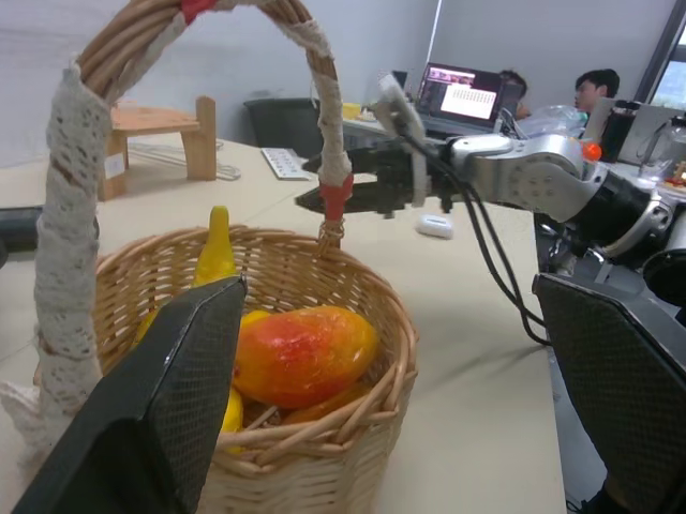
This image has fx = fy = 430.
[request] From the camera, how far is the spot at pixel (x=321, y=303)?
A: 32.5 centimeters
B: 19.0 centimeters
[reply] A
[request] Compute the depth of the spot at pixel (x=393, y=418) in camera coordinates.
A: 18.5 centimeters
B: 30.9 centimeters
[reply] A
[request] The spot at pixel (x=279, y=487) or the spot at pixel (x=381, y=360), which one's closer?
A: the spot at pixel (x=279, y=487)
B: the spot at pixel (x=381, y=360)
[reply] A
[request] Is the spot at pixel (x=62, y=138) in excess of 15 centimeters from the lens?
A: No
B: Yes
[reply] A
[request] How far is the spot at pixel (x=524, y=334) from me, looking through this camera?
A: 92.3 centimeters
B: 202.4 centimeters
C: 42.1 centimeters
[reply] C
